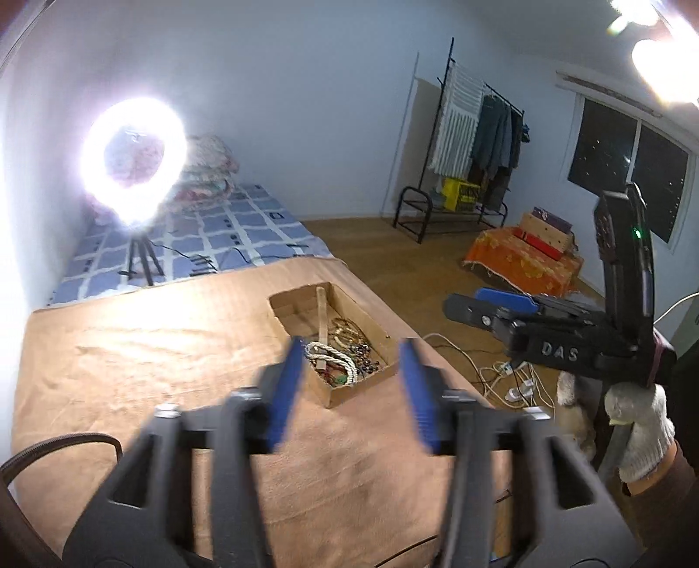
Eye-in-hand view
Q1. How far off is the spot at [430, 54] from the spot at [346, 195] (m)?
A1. They're about 1.560 meters apart.

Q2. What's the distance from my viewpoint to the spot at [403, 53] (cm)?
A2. Close to 159.9 centimeters.

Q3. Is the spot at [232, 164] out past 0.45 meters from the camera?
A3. yes

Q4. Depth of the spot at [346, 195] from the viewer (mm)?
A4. 2120 millimeters.

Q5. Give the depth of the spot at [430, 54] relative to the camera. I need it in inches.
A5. Its depth is about 67.1 inches.

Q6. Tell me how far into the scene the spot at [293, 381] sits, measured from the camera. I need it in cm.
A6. I'd say 10.1 centimeters.

